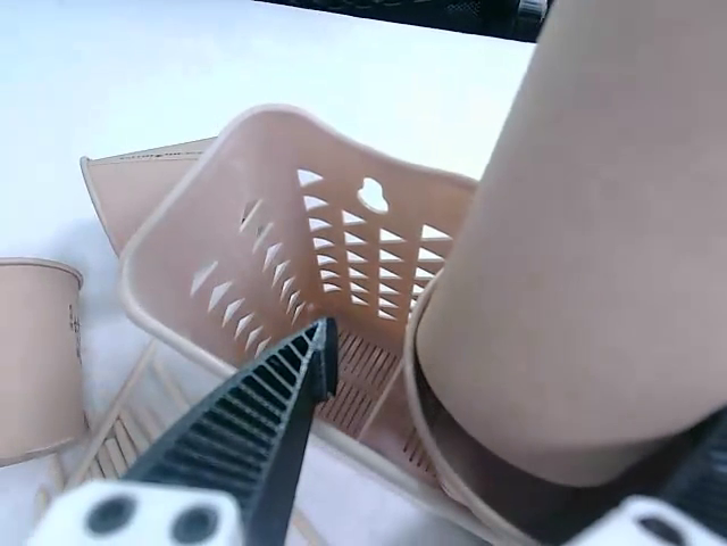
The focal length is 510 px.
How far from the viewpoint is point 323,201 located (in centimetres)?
23.4

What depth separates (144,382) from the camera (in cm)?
29.5

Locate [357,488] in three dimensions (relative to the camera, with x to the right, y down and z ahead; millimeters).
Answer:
(0, 111, 257)

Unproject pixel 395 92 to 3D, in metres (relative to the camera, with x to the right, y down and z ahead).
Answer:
(0.029, -0.129, 0.389)

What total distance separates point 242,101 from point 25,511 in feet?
0.981

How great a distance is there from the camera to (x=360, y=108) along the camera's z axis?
0.386m

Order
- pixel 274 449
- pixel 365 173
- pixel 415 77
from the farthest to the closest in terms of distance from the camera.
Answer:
pixel 415 77
pixel 365 173
pixel 274 449

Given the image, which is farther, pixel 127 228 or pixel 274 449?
pixel 127 228

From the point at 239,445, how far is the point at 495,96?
348mm

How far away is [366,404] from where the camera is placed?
28.9cm

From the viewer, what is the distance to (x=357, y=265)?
0.851 feet

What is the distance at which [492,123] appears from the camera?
1.205ft

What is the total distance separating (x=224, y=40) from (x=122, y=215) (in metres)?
0.228

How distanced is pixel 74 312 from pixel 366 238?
0.552 ft

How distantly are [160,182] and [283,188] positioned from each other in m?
0.102

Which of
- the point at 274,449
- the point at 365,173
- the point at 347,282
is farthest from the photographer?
the point at 347,282

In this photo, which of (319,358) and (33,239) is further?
(33,239)

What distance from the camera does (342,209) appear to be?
0.763ft

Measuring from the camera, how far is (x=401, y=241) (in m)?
0.228

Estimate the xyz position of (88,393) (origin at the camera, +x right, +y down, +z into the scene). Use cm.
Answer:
(-15.3, 7.3, 29.5)

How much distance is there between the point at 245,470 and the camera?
0.086 m

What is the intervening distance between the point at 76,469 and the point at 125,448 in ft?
0.089
